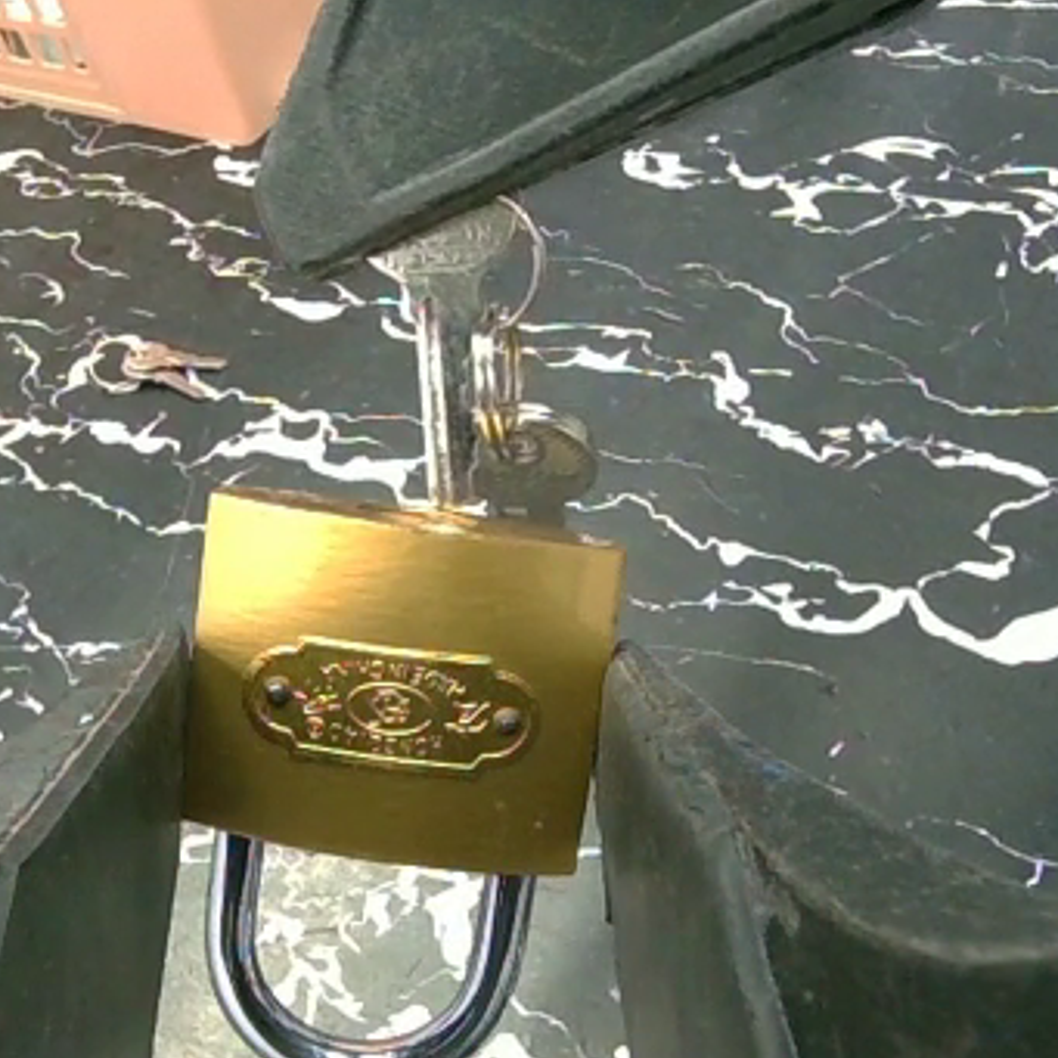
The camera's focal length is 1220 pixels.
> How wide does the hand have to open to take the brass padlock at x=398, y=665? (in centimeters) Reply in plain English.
To grasp the brass padlock at x=398, y=665, the gripper must open about 4.6 centimeters.
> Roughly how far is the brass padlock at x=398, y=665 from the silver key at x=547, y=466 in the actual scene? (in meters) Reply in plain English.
The 3D distance between the brass padlock at x=398, y=665 and the silver key at x=547, y=466 comes to 0.034 meters.
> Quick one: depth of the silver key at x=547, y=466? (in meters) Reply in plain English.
From the lens, the silver key at x=547, y=466 is about 0.151 meters away.
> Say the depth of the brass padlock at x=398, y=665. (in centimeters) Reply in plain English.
In this image, the depth of the brass padlock at x=398, y=665 is roughly 13.4 centimeters.
